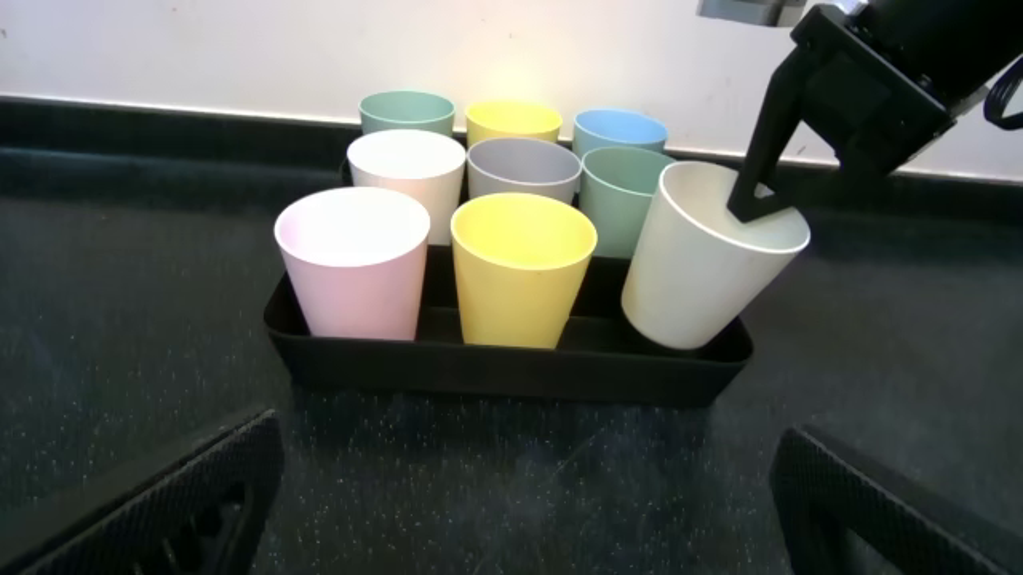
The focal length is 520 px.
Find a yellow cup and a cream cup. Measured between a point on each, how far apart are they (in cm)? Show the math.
Yellow cup: pixel (520, 280), depth ≈ 24.7 cm
Cream cup: pixel (702, 262), depth ≈ 24.2 cm
Gap in the image plane ≈ 8.6 cm
Depth gap = 24.7 − 24.2 = 0.5 cm
Distance = √(gap in the image plane² + depth gap²) = √(8.6² + 0.5²) = 8.6 cm
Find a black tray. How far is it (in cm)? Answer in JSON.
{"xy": [478, 366], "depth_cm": 27.3}
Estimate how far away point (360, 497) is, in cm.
24.0
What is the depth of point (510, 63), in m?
0.455
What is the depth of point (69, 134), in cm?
47.3
